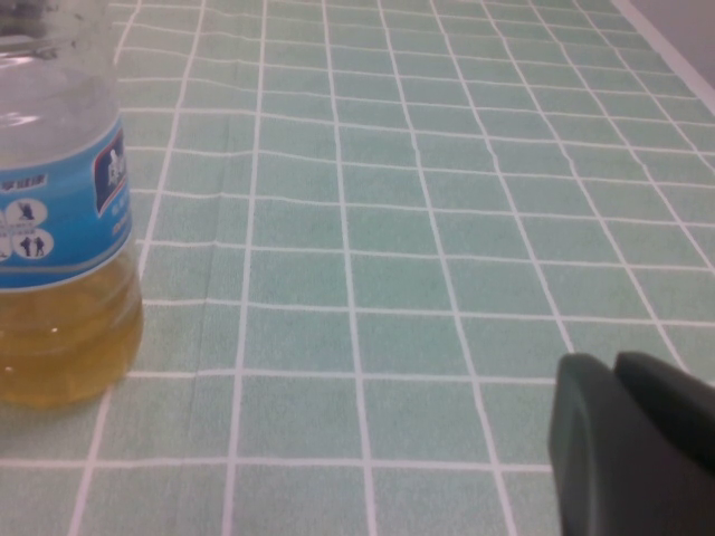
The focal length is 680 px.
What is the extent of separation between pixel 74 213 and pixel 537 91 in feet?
1.50

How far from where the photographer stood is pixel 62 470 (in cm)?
25.7

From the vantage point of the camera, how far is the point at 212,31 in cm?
58.6

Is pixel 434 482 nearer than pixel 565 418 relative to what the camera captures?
No

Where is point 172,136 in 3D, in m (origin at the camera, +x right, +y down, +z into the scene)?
(-0.120, -0.096, 0.449)

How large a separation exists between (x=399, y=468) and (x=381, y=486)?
1.2 centimetres

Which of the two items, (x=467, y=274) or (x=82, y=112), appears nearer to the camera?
(x=82, y=112)

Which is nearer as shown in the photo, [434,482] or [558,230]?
[434,482]

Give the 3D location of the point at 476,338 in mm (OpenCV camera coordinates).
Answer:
(61, 28, 341)

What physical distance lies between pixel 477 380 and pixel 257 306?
0.11 m

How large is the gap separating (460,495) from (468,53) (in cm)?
46.4

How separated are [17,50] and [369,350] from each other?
193 millimetres

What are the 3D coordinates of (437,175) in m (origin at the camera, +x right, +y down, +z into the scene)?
(0.055, -0.072, 0.456)

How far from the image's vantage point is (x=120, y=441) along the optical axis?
270mm

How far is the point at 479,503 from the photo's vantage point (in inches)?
10.65

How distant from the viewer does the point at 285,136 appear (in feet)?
1.54

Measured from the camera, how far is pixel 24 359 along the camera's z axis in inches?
9.97

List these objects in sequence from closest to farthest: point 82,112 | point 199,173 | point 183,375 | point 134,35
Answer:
point 82,112
point 183,375
point 199,173
point 134,35

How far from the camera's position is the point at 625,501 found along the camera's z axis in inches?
2.90

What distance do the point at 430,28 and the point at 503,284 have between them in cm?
37.4

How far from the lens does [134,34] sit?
56.0 cm

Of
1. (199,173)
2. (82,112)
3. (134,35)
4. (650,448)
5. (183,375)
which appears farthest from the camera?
(134,35)

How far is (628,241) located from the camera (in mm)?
425
